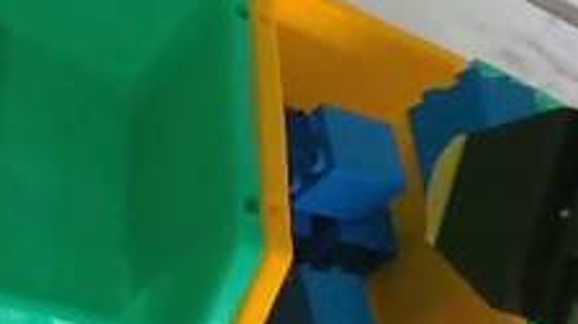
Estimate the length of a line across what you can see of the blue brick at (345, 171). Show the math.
True size ≈ 4.4 cm
Edges: (343, 108), (348, 216)
Size in the image = sqrt((348 - 343)^2 + (216 - 108)^2) = 108 px
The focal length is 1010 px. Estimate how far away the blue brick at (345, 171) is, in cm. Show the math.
Depth = focal length * true size / size in the image = 1010 * 4.4 / 108 = 41.1 cm
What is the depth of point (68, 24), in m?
0.42
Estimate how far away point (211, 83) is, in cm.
37.9
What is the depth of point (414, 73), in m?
0.44
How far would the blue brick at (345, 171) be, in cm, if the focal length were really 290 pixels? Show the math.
Depth = focal length * true size / size in the image = 290 * 4.4 / 108 = 11.8 cm
